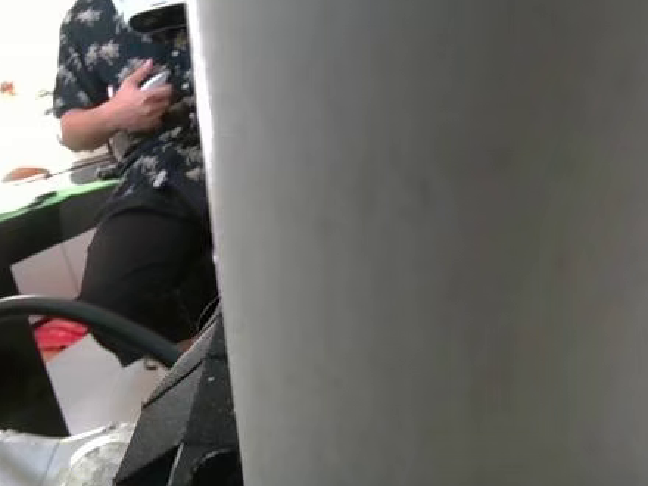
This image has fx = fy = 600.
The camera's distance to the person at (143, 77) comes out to 122 cm.
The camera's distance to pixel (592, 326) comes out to 5 cm.
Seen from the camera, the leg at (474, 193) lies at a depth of 5 cm.
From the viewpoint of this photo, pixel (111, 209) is 110 cm away.
